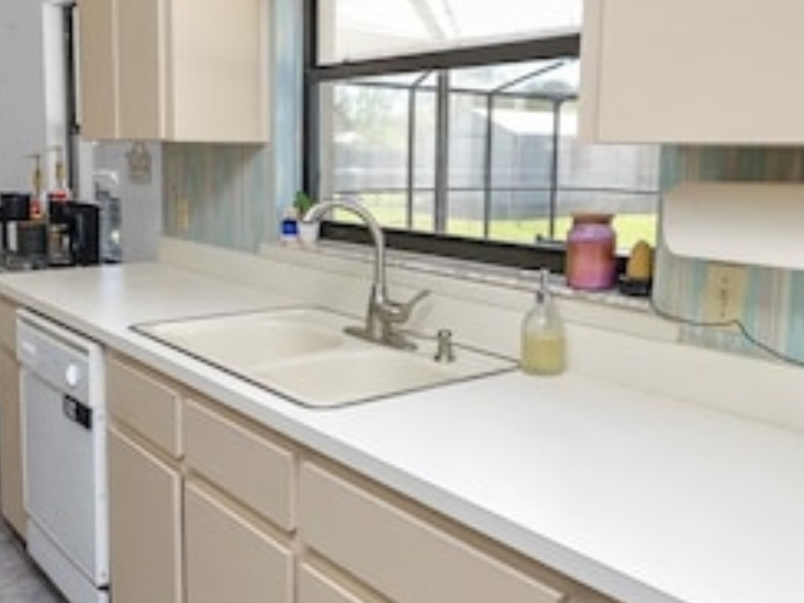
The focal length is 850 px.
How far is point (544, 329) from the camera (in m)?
1.618
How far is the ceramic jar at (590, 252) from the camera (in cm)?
162.9
